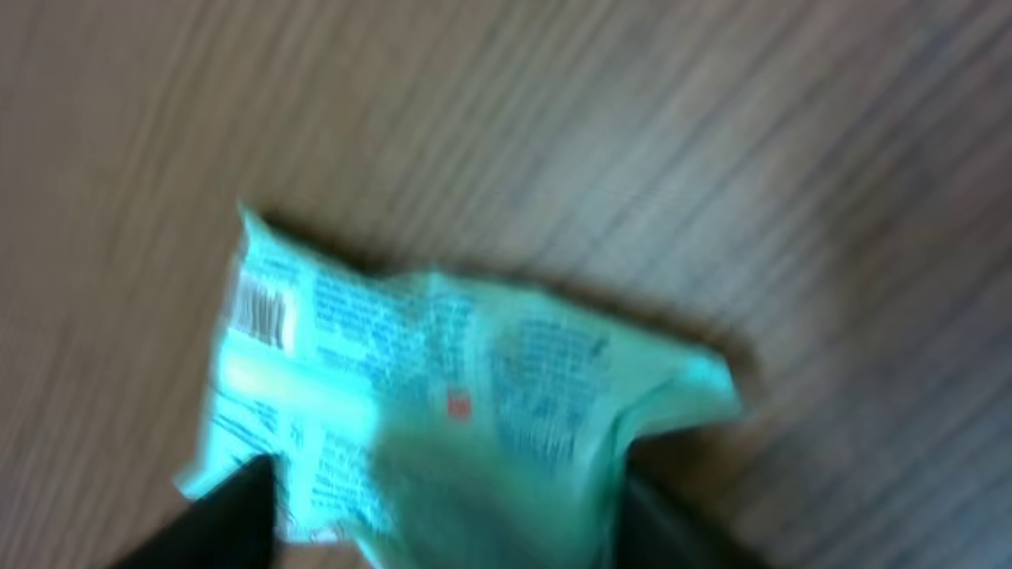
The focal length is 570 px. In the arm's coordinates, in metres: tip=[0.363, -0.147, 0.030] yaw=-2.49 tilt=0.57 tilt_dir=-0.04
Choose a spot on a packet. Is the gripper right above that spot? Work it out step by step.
Packet: pixel (450, 397)
Spot straight below the gripper: (486, 448)
Offset right in the image ~ -0.009 m
Offset up in the image ~ 0.008 m
Image right, in the arm's axes = (cos(yaw), sin(yaw)) = (cos(-2.49), sin(-2.49)) = (-0.795, -0.606)
Image up, in the arm's axes = (-sin(yaw), cos(yaw)) = (0.606, -0.795)
Move = offset right * image right + offset up * image up = -0.009 * (-0.795, -0.606) + 0.008 * (0.606, -0.795) = (0.012, -0.001) m
Target = tip + move = (0.363, -0.147) + (0.012, -0.001) = (0.375, -0.148) m
Distance to move = sqrt(0.012**2 + (-0.001)**2) = 0.012 m
Lined up (within 0.02 m)? 0.012 < 0.02, so yes
